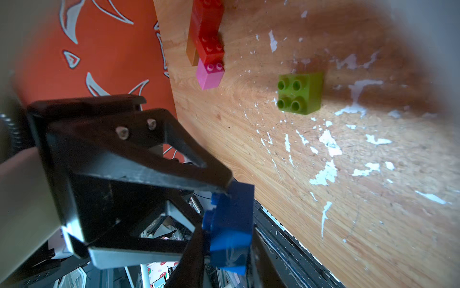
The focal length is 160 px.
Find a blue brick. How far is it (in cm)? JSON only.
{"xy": [234, 212], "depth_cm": 8.6}
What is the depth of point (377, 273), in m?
0.144
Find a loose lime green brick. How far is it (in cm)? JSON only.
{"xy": [299, 93], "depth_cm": 13.8}
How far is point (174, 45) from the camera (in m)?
0.436
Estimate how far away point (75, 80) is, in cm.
49.3
